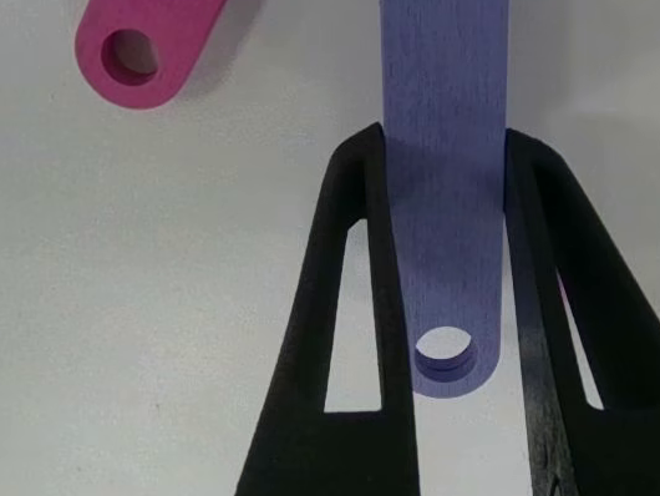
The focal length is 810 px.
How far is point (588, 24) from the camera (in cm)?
12.7
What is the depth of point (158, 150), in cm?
13.8
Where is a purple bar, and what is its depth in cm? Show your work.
Pixel: (442, 84)
Edge pixels: (382, 107), (506, 107)
Apparent span = 506 − 382 = 124 px
Real span ≈ 1.7 cm
Depth = focal length × real span ÷ apparent span = 810 × 1.7 ÷ 124 = 11.1 cm
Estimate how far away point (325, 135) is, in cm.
13.6
